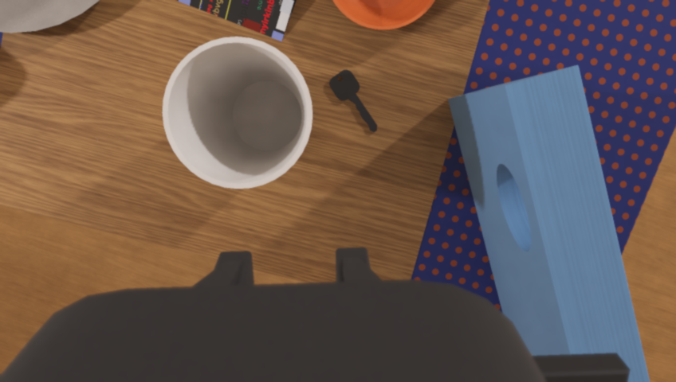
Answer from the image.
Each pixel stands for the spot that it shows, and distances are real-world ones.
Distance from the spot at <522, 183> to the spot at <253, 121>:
21.0 cm
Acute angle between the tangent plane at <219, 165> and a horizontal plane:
84°
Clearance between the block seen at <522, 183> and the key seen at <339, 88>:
5.5 cm
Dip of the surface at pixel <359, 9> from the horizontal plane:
37°
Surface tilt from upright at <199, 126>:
6°
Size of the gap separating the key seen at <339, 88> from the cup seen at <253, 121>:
2.2 cm
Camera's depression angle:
83°
